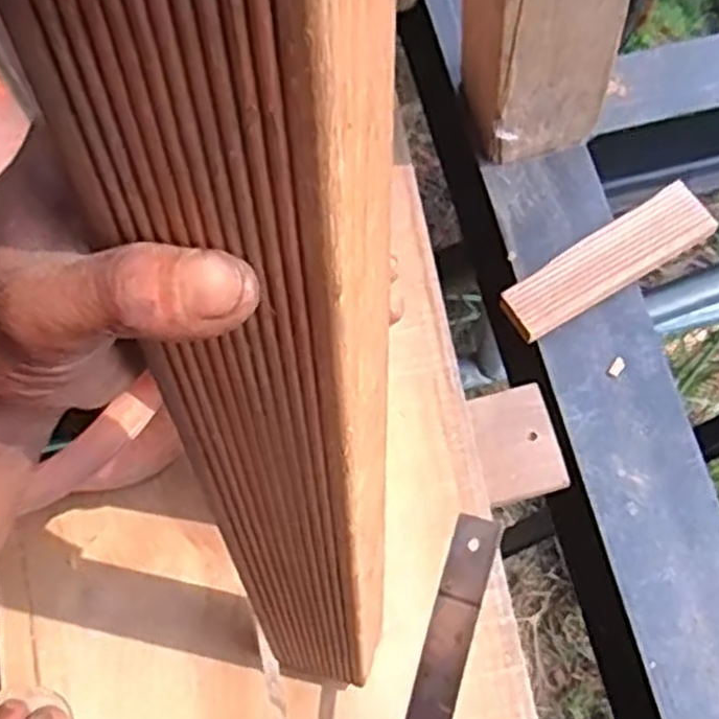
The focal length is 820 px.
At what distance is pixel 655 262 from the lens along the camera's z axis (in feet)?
2.265

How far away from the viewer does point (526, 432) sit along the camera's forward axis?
0.657 metres

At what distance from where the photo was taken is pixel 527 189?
75.0 centimetres

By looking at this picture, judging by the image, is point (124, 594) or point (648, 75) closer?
point (124, 594)

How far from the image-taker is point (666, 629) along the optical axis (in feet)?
1.933

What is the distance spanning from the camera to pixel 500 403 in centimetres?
66.6

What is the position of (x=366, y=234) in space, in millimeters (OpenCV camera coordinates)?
(3, -32, 220)

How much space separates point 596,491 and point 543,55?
0.339m

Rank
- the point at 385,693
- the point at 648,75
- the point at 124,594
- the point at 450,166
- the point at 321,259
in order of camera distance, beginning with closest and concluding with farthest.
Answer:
the point at 321,259 → the point at 385,693 → the point at 124,594 → the point at 648,75 → the point at 450,166

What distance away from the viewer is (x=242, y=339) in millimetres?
242

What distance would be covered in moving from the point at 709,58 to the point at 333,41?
728 millimetres

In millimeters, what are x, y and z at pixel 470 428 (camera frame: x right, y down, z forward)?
(91, 57, 654)

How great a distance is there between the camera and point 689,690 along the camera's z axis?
1.865 ft

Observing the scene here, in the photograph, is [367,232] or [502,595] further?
[502,595]

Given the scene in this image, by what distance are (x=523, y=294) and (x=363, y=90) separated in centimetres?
52.1

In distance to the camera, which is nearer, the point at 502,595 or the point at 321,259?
the point at 321,259

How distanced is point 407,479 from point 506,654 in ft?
0.510

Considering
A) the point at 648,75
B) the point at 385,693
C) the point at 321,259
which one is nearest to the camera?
the point at 321,259

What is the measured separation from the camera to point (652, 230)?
2.299 feet

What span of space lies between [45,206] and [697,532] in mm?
544

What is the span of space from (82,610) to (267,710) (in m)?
0.172

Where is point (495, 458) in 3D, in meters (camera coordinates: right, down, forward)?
(0.111, 0.081, 0.647)

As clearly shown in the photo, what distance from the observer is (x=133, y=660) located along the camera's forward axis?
0.610 m
